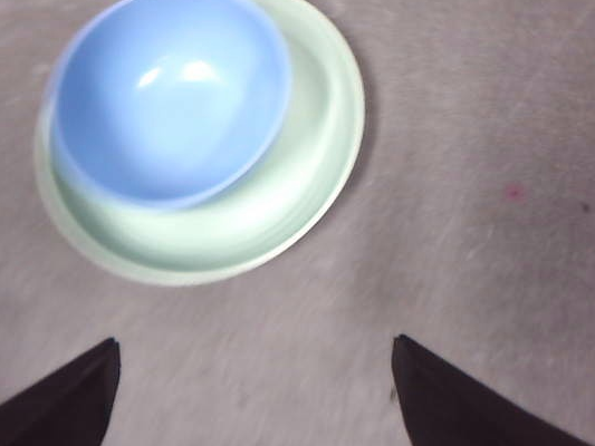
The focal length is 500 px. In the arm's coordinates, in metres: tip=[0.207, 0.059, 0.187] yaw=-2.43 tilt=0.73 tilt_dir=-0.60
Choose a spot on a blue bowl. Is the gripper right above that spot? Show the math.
Blue bowl: at (169, 91)
Going straight down, the gripper lands at: (320, 384)
Offset right in the image ≈ -0.099 m
Offset up in the image ≈ 0.193 m
Image right, in the arm's axes = (cos(yaw), sin(yaw)) = (cos(-2.43), sin(-2.43)) = (-0.757, -0.653)
Image up, in the arm's axes = (-sin(yaw), cos(yaw)) = (0.653, -0.757)
Move = offset right × image right + offset up × image up = -0.099 × (-0.757, -0.653) + 0.193 × (0.653, -0.757) = (0.201, -0.081) m
New position = tip + move = (0.207, 0.059) + (0.201, -0.081) = (0.408, -0.022) m
Length of the move = √(0.201² + (-0.081)²) = 0.217 m
Lined up (within 0.02 m)? 0.217 ≥ 0.02, so no
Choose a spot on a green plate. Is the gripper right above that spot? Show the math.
Green plate: at (216, 240)
Going straight down, the gripper lands at: (320, 384)
Offset right in the image ≈ -0.062 m
Offset up in the image ≈ 0.085 m
Image right, in the arm's axes = (cos(yaw), sin(yaw)) = (cos(-2.43), sin(-2.43)) = (-0.757, -0.653)
Image up, in the arm's axes = (-sin(yaw), cos(yaw)) = (0.653, -0.757)
Move = offset right × image right + offset up × image up = -0.062 × (-0.757, -0.653) + 0.085 × (0.653, -0.757) = (0.102, -0.024) m
New position = tip + move = (0.207, 0.059) + (0.102, -0.024) = (0.309, 0.035) m
Length of the move = √(0.102² + (-0.024)²) = 0.105 m
Lined up (within 0.02 m)? 0.105 ≥ 0.02, so no
